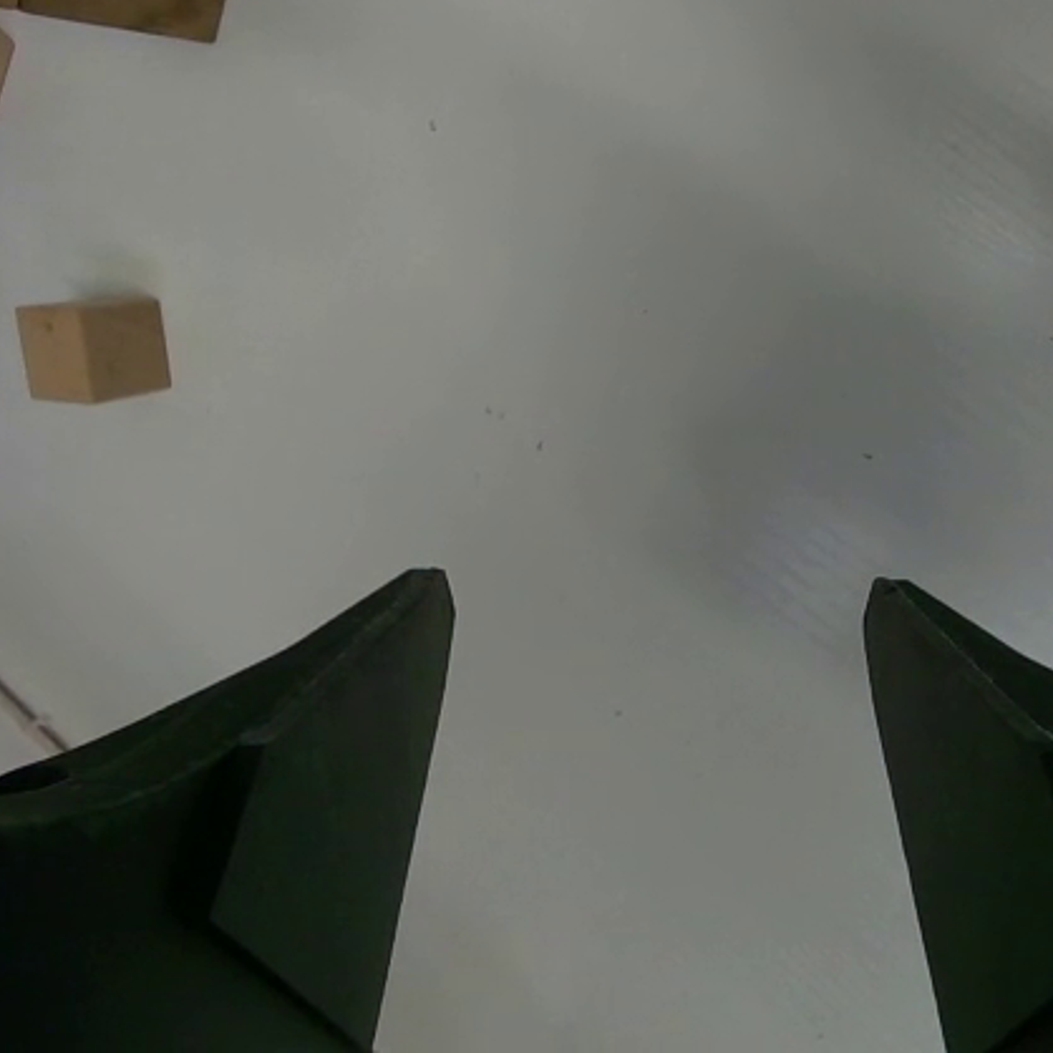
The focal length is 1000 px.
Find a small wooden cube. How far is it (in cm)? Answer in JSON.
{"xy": [86, 348], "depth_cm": 30.0}
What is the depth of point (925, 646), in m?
0.115
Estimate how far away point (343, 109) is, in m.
0.276
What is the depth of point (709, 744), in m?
0.280
